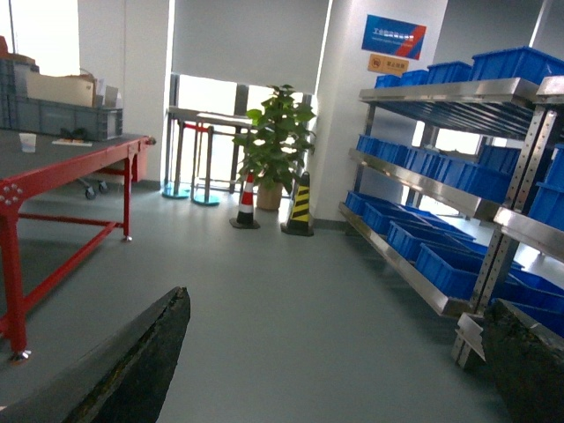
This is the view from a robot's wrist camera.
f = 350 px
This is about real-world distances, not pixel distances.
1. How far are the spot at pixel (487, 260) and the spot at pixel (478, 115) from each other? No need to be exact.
From the spot at pixel (487, 260) to the spot at pixel (478, 115) it is 1.0 m.
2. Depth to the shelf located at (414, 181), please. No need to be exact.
The range from the camera to the shelf located at (414, 181) is 2.3 m.
